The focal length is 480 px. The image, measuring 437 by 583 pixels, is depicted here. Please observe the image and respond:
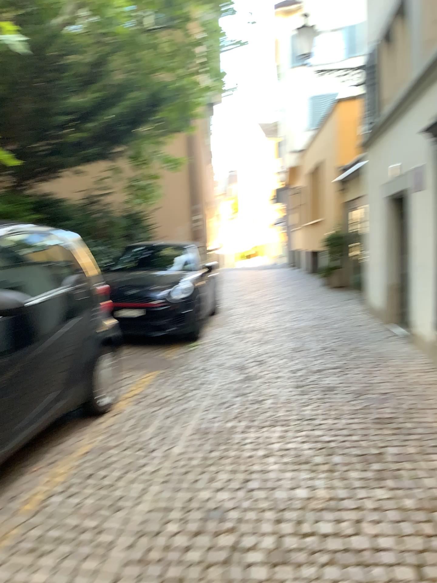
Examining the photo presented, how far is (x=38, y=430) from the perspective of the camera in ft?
10.9

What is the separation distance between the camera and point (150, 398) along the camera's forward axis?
4324 millimetres

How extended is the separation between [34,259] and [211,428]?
1.82 meters

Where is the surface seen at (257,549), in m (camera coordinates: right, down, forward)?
(0.17, 1.16, 2.12)

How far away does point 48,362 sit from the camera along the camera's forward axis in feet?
10.2

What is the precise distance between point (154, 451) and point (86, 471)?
0.47m

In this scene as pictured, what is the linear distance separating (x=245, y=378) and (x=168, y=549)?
8.88 ft

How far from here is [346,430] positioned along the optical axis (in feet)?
11.0

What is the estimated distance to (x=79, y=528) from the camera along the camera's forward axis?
2.36 m

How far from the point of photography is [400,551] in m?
2.05

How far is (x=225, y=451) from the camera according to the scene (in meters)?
3.15

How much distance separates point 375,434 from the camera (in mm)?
3227

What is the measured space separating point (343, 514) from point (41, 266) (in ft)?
8.67

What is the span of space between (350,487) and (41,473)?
71.3 inches

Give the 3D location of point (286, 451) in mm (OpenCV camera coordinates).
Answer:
(440, 1053, 3080)

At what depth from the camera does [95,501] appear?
2.62 m

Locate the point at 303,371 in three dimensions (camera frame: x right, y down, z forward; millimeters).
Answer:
(864, 873, 4918)
